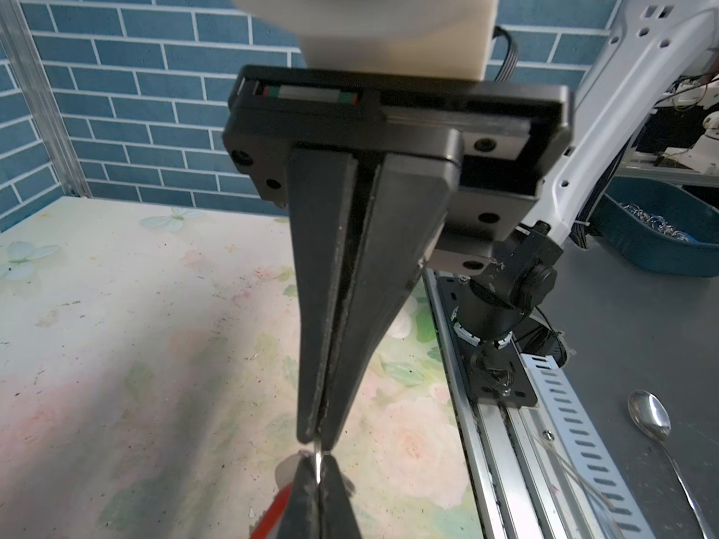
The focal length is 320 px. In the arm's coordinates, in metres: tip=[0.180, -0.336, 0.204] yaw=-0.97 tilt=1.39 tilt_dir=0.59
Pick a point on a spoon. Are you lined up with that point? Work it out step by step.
Spoon: pixel (646, 409)
Going straight down, the gripper lands at: (317, 460)
Offset right in the picture ~ 0.343 m
Offset up in the picture ~ 0.142 m
Picture right, in the arm's axes = (cos(yaw), sin(yaw)) = (cos(-0.97), sin(-0.97)) = (0.565, -0.825)
Picture up, in the arm's axes = (-sin(yaw), cos(yaw)) = (0.825, 0.565)
Move = offset right * picture right + offset up * picture up = 0.343 * (0.565, -0.825) + 0.142 * (0.825, 0.565) = (0.311, -0.203) m
New position = tip + move = (0.180, -0.336) + (0.311, -0.203) = (0.491, -0.539) m
Length of the move = sqrt(0.311**2 + (-0.203)**2) = 0.371 m
Lined up (within 0.02 m)? 0.371 >= 0.02, so no
